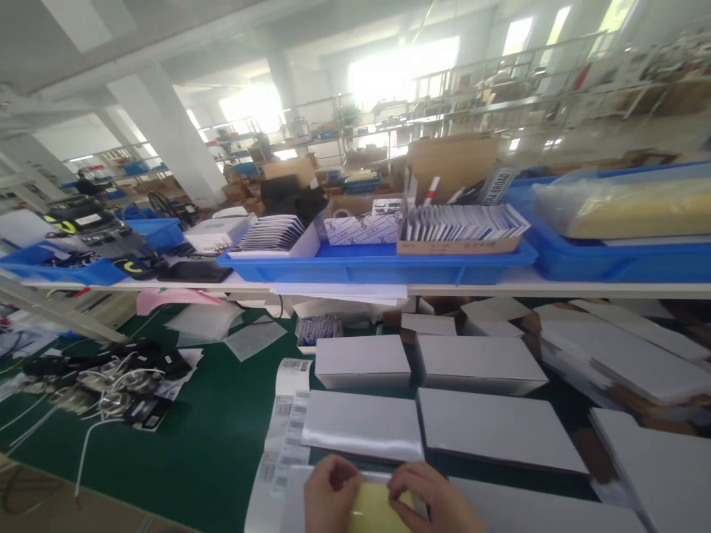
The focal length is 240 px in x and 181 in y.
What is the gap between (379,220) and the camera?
0.430 meters

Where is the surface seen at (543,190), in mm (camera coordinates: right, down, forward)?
(282, -155, 420)

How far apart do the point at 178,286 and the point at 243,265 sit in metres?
0.219

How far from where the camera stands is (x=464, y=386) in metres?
0.566

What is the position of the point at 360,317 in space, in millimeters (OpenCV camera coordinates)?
(14, 241, 853)

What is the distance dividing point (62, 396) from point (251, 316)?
644 millimetres

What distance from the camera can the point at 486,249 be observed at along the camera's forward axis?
0.298m

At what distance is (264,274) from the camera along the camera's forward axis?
379 millimetres

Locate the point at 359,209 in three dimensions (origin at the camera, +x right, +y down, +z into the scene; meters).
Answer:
(0.004, -0.160, 0.514)

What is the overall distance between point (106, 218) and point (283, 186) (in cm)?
34.1

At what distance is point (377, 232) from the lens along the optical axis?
0.446 meters

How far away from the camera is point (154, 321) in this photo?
3.124ft

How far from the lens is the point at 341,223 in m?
0.435

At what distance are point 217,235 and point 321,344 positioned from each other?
0.445 meters

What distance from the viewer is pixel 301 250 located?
0.385 meters

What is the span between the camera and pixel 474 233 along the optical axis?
0.963 feet
